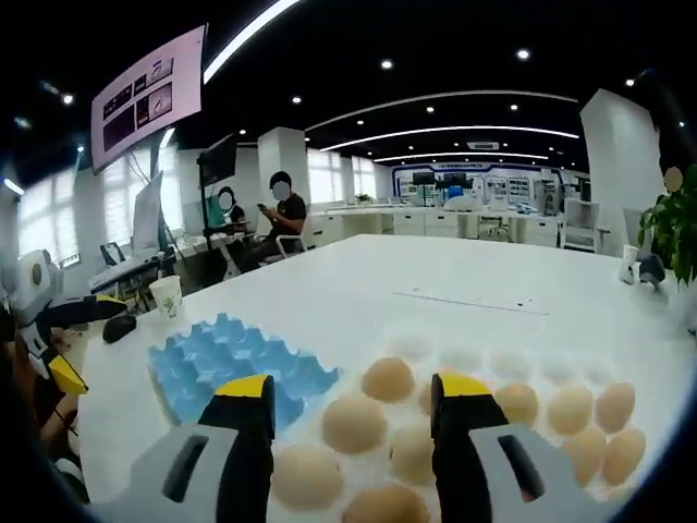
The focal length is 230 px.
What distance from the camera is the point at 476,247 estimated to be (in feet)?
2.333

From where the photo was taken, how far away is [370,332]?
310 millimetres

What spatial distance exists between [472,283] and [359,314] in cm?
25.2

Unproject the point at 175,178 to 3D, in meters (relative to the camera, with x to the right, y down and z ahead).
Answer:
(-3.526, -1.850, 3.323)

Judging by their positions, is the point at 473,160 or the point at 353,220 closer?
the point at 353,220

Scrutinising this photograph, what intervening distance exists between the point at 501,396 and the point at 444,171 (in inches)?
272.49

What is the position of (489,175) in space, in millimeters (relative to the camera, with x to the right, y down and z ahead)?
(3853, -2661, 5247)

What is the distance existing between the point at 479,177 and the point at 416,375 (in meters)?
6.850

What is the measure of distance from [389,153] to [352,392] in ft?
22.360

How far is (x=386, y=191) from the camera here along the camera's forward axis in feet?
20.917

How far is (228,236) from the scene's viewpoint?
6.450ft

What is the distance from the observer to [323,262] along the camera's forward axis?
696 mm

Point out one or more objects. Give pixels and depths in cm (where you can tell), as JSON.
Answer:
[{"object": "white tray", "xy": [512, 365], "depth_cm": 16.6}, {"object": "wall screen", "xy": [149, 96]}, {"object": "dark computer mouse", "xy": [119, 326]}, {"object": "cup", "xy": [167, 295], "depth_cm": 33.0}]

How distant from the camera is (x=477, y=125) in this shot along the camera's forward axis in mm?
3767

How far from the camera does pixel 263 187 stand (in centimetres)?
423.5

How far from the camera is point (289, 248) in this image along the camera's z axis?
2128mm

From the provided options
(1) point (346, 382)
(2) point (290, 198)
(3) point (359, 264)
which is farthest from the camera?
(2) point (290, 198)

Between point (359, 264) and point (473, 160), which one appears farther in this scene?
point (473, 160)
